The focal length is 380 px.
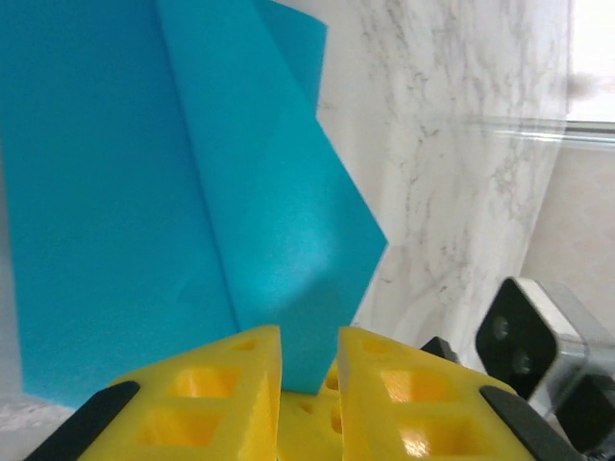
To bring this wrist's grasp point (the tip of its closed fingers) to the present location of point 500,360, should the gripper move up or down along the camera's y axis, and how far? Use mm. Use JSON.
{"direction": "down", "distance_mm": 26}

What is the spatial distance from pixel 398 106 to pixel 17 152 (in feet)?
0.541

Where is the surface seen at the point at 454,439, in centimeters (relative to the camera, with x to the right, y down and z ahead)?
(2.3, 3.3, 5.9)

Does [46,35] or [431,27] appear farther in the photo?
[431,27]

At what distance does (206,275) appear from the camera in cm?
11.7

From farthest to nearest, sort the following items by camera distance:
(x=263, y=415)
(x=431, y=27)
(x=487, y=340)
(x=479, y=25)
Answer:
1. (x=479, y=25)
2. (x=431, y=27)
3. (x=487, y=340)
4. (x=263, y=415)

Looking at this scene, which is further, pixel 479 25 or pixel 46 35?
pixel 479 25

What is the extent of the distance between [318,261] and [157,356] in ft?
0.187

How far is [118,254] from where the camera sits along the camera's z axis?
0.097 meters

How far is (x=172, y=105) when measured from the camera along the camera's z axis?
98 millimetres

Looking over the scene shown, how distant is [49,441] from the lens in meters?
0.050

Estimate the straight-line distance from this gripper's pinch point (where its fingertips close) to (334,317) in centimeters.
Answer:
1.9

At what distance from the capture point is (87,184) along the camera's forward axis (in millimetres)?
87

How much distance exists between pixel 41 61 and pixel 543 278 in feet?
2.581

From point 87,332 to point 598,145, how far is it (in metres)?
0.863

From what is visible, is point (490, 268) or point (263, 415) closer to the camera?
point (263, 415)

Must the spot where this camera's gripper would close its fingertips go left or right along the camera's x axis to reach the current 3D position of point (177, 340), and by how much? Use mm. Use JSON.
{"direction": "left", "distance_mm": 41}

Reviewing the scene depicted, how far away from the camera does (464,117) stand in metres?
0.270

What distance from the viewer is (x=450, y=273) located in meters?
0.332

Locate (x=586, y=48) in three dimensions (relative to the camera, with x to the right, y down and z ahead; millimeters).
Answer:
(401, -258, 533)

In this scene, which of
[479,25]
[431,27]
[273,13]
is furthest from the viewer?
[479,25]

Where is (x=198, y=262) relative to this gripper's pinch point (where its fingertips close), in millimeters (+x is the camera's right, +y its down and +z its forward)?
(-34, -19, 19)

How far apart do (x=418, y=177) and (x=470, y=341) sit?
326 mm

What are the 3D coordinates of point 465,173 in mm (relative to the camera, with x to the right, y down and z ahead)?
(128, -45, 301)

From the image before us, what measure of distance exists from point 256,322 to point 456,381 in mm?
63

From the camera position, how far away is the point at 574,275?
25.92 inches

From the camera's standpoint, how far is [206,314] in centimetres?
12.1
